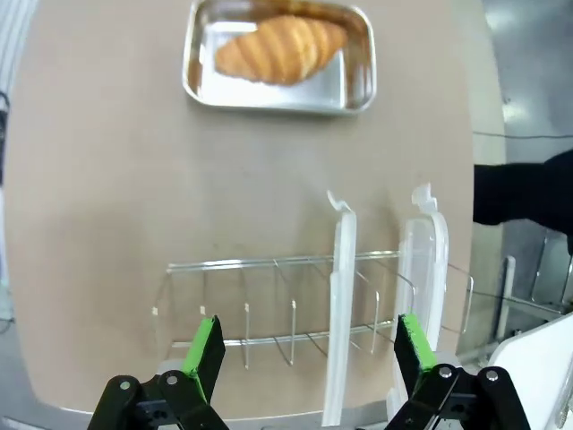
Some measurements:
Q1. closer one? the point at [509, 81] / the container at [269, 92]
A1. The container at [269, 92].

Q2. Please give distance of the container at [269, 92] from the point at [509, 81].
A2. ~188.4 centimetres.

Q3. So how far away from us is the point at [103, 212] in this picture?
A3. ~30.4 centimetres.

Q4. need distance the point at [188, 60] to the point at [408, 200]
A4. ~28.7 centimetres.

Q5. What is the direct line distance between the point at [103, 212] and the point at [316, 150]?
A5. ~23.7 centimetres.

